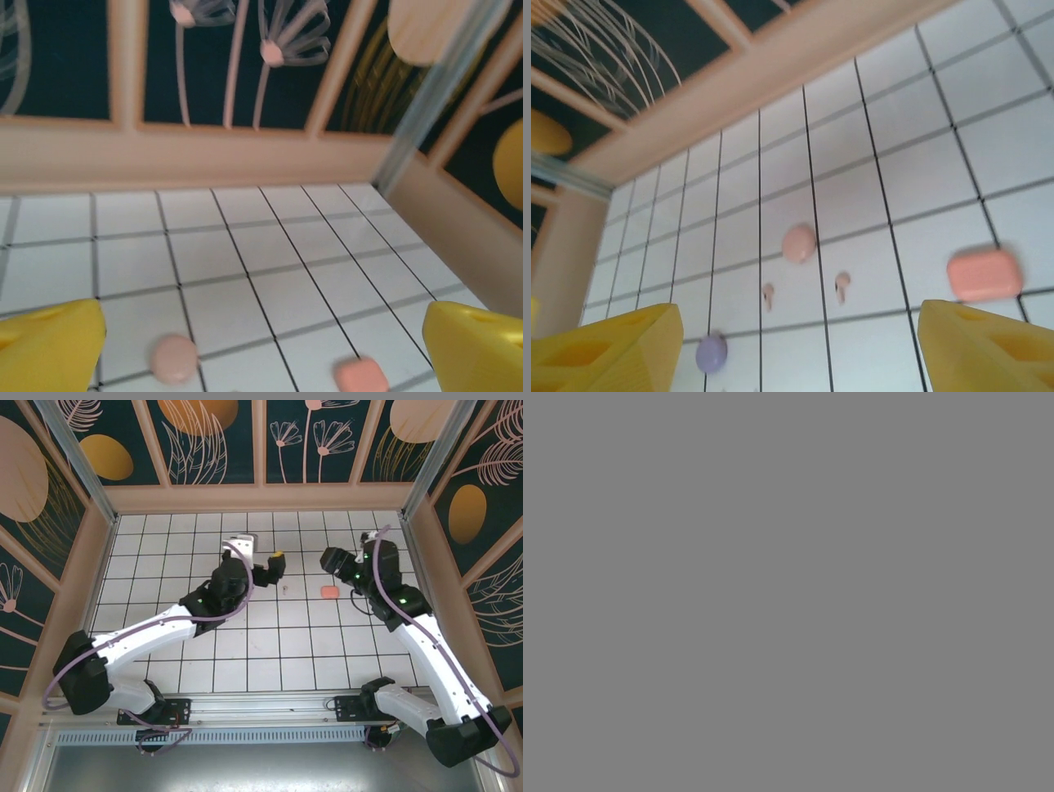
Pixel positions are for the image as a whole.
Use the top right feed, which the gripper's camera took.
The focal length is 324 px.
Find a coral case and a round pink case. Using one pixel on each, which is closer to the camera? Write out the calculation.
Coral case: at (983, 275), depth ≈ 29.6 cm
Round pink case: at (798, 244), depth ≈ 43.6 cm
Comparison: 29.6 < 43.6
Closer: coral case
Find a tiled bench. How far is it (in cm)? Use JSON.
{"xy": [924, 122], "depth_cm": 41.4}
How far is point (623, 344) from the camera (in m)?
0.067
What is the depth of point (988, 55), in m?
0.399
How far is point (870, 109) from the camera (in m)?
0.472
